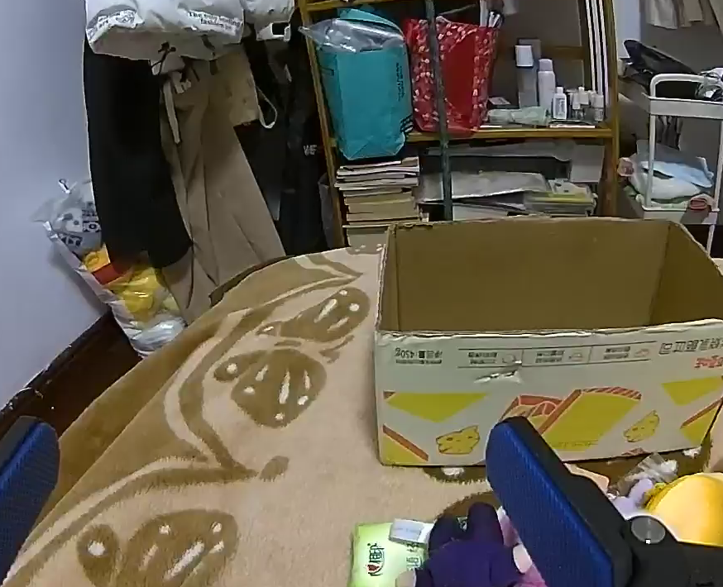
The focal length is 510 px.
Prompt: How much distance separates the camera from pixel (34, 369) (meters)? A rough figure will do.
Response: 1.03 meters, roughly.

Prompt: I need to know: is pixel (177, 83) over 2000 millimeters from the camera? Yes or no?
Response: No

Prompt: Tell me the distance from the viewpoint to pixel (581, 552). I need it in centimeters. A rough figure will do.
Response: Somewhere near 7 centimeters.

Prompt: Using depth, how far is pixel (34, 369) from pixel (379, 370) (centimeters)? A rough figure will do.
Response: I get 109 centimeters.

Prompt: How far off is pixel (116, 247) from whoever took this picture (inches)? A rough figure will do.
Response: Roughly 40 inches from the viewpoint.

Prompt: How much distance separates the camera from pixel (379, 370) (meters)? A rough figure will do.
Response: 0.29 meters from the camera.

